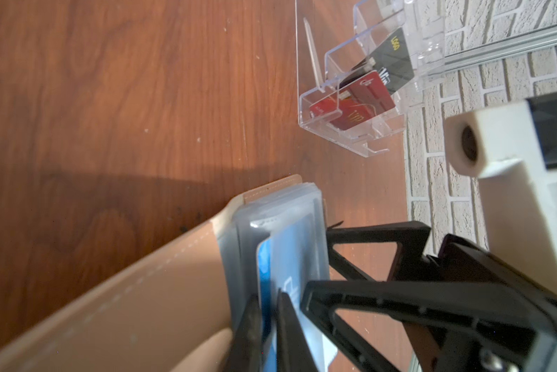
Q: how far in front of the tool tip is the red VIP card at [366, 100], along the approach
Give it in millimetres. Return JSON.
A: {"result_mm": 139}
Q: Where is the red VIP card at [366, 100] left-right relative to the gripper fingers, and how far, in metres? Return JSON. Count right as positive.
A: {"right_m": 0.082}
